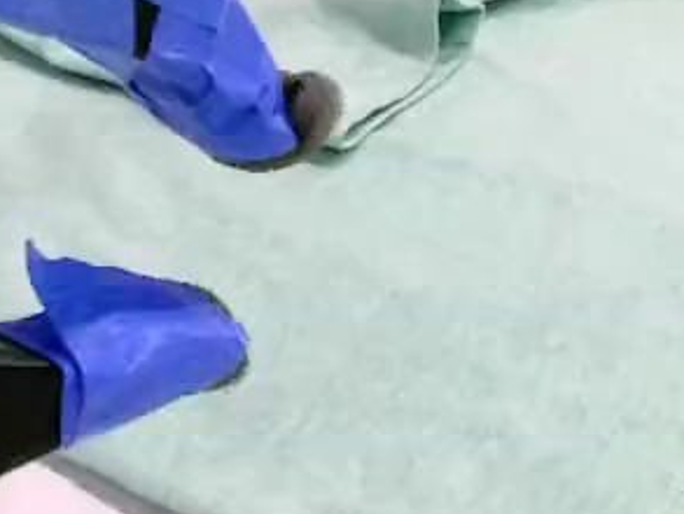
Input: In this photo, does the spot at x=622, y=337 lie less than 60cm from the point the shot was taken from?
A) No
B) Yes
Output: B
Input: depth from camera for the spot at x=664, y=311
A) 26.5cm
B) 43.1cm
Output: A
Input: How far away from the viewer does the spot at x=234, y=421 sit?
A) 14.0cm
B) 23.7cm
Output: B
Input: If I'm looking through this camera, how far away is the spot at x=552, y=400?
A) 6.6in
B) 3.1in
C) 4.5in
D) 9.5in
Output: D
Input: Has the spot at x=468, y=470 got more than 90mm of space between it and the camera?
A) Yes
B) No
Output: A
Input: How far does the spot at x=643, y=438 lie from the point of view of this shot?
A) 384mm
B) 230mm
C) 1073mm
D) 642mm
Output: B
